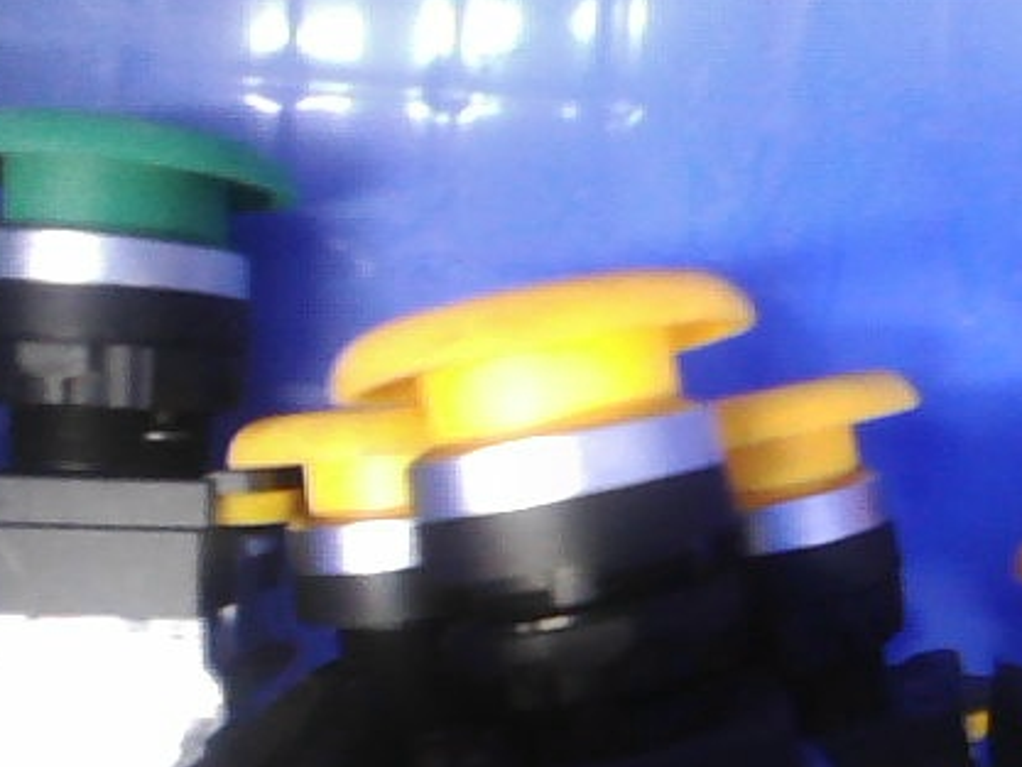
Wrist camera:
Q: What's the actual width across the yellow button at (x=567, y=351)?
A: About 1.2 cm.
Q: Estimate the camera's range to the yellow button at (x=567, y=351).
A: About 9.7 cm.
